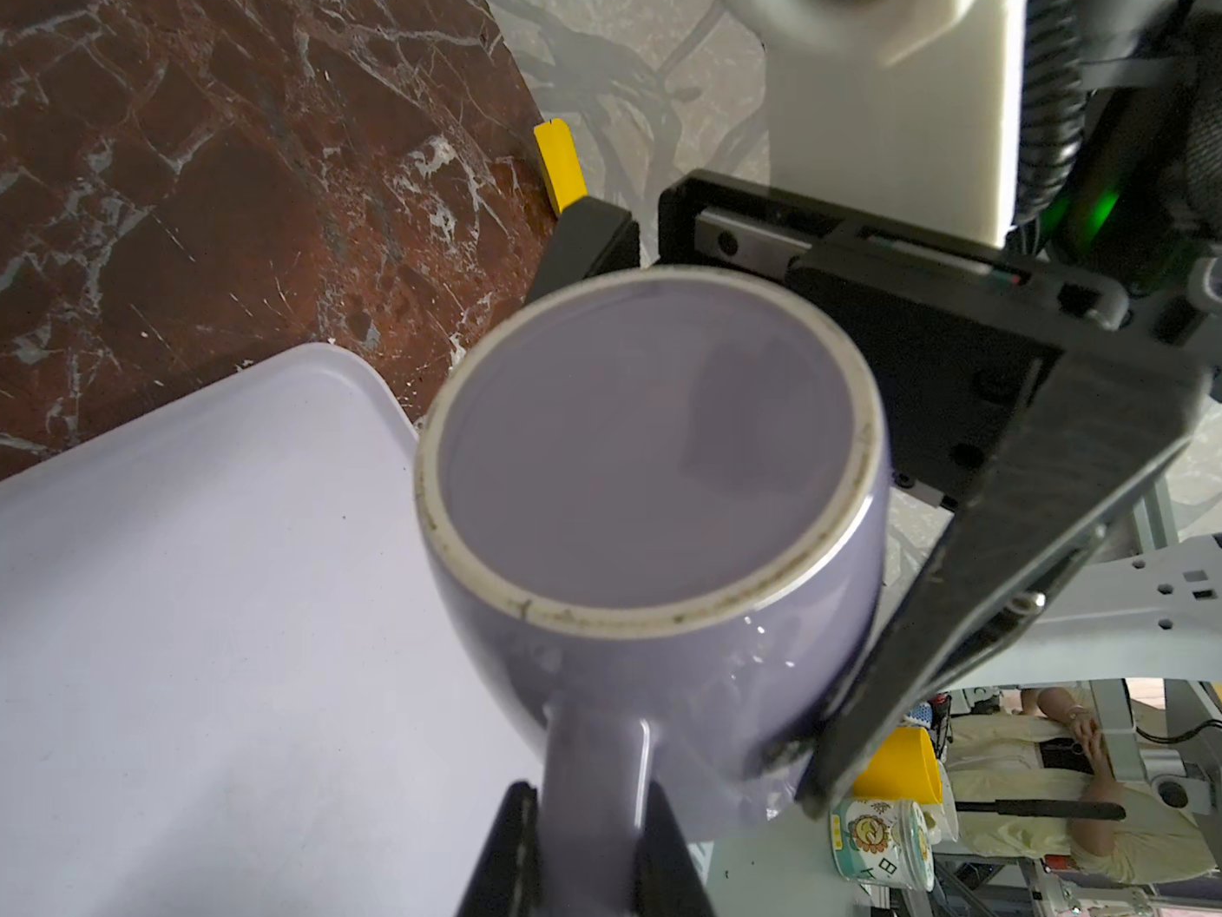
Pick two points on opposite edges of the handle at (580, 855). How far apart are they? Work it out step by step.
Actual span ≈ 1.2 cm
Edge pixels: (540, 852), (635, 859)
Span in pixels = √((635 − 540)² + (859 − 852)²) = 95 px
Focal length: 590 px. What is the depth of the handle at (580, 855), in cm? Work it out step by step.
Depth = focal length × actual span / span in pixels = 590 × 1.2 / 95 = 7.5 cm
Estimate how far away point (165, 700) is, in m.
0.20
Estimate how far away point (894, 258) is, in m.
0.11
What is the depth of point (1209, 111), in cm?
13.8
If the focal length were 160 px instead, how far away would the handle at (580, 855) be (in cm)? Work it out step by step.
Depth = focal length × actual span / span in pixels = 160 × 1.2 / 95 = 2.0 cm
